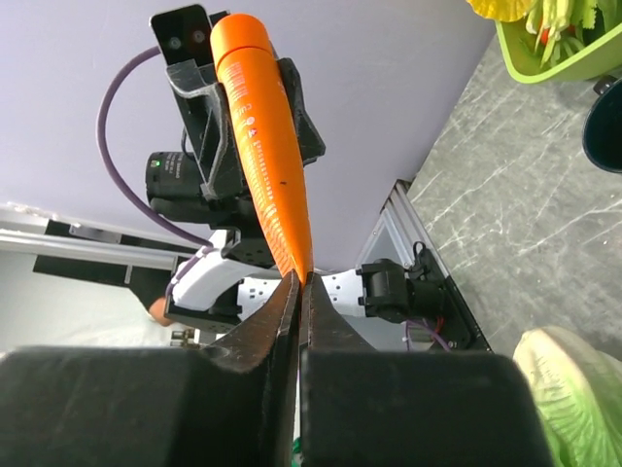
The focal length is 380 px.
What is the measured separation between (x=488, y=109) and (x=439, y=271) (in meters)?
0.275

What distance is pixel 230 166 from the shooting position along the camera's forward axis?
212mm

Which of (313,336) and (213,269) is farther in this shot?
(213,269)

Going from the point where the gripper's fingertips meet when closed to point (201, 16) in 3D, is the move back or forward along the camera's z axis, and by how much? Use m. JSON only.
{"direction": "forward", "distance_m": 0.127}

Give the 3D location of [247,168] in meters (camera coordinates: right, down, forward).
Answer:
(-0.028, -0.025, 0.151)

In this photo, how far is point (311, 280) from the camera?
129mm

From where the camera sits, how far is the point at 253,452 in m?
0.060

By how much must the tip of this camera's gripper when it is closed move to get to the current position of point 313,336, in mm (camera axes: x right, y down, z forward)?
(4, 4, -66)

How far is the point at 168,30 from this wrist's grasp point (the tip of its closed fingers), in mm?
227

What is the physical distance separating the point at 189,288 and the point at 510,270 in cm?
43.2

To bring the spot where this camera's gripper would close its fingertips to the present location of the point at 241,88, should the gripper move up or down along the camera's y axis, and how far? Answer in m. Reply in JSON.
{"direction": "up", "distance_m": 0.077}

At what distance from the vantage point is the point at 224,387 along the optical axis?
4.2 cm

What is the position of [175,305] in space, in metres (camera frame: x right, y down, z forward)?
(-0.202, 0.105, 0.539)

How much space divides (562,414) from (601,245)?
0.187 metres

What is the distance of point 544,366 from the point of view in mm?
359

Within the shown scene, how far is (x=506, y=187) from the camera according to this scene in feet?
1.784

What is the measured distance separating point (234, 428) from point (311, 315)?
0.049 m

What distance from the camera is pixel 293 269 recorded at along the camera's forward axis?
0.139m

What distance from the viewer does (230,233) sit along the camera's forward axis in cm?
41.5

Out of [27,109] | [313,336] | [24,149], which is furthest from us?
[24,149]

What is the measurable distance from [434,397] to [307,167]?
77.7 cm

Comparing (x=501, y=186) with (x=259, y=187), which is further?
(x=501, y=186)

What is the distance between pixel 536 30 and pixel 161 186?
0.462m

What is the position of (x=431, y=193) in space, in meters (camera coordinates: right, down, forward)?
(0.214, -0.072, 0.722)

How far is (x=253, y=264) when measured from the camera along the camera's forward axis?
41.7cm

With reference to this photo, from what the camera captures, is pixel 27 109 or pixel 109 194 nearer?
pixel 27 109

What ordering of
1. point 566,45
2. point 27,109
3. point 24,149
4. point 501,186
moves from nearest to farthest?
point 566,45, point 501,186, point 27,109, point 24,149
